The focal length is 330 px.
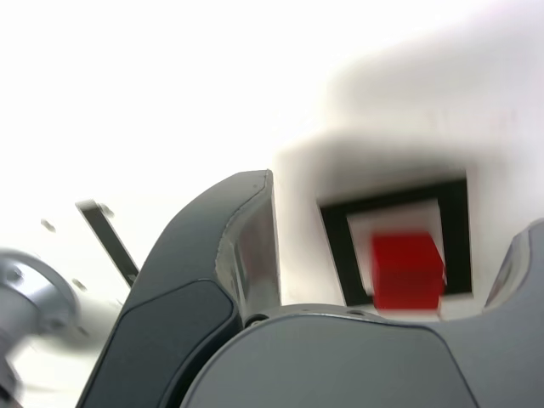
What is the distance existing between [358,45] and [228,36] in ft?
0.248

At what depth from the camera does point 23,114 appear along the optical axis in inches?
9.42

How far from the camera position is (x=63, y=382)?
1.348 feet

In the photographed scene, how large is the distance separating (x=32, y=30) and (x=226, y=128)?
137 mm

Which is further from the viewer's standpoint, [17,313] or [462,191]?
[17,313]

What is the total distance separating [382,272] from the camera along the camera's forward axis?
216mm

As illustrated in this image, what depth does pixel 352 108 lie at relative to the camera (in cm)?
20.3

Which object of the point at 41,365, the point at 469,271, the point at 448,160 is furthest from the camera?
the point at 41,365

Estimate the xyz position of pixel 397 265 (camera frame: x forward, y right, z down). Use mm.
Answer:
(217, 84, 40)

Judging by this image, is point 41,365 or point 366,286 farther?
point 41,365

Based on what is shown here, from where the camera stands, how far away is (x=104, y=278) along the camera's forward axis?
1.014 ft

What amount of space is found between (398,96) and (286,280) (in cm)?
16.3

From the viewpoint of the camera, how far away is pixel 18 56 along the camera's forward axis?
220 millimetres

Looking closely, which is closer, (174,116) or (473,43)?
(473,43)

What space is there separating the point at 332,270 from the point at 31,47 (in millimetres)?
263

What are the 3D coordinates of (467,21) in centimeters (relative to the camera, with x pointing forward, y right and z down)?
(17.4, 10.4, -9.7)

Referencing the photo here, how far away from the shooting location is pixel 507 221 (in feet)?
0.731

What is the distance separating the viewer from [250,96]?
20.9 cm

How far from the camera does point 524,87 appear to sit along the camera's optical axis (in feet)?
0.603

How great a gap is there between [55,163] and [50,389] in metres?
0.339

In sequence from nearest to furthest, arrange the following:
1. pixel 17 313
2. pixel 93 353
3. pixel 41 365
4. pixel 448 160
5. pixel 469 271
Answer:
pixel 448 160 → pixel 469 271 → pixel 17 313 → pixel 93 353 → pixel 41 365

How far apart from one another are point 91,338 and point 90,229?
0.151 metres

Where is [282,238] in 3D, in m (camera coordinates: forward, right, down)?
(0.257, 0.010, 0.026)
